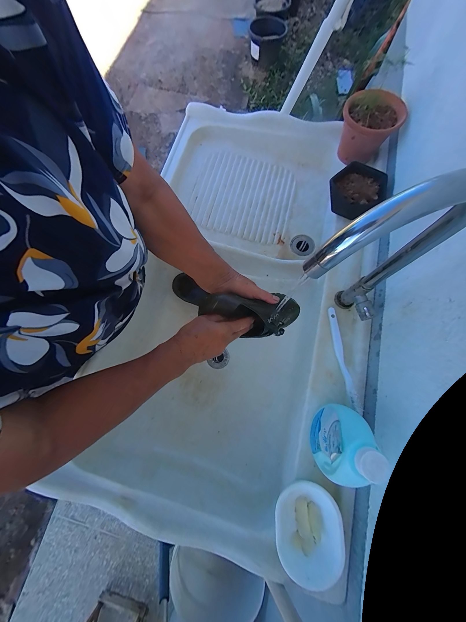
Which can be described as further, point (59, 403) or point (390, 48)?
point (390, 48)

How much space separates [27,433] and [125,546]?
128.9 centimetres

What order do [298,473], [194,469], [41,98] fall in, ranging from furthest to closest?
[194,469]
[298,473]
[41,98]

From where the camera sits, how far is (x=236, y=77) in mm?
1890

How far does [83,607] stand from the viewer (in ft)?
3.123

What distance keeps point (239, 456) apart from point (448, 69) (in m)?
0.886

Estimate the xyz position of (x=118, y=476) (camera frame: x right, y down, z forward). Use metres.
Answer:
(-0.225, 0.326, 0.425)

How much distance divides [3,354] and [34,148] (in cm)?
16.3

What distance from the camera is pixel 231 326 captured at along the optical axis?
0.369m

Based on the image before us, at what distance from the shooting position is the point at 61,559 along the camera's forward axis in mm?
1001

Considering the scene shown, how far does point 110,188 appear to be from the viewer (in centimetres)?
21.9

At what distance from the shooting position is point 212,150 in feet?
2.152

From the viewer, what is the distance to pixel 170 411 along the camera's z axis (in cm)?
60.7

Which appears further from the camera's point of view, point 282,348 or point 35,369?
point 282,348

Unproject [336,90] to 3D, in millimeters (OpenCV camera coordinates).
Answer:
(906, -1926, 1879)

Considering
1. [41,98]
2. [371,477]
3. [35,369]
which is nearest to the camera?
[41,98]

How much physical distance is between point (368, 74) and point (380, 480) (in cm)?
145.7

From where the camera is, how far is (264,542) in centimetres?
37.2

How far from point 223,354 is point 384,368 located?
0.409 m

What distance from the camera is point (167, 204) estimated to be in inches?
13.00

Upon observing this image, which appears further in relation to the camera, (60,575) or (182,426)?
(60,575)

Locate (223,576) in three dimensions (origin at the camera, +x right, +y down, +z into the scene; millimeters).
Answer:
(-34, 983, 796)

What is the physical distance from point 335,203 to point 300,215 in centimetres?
14.0
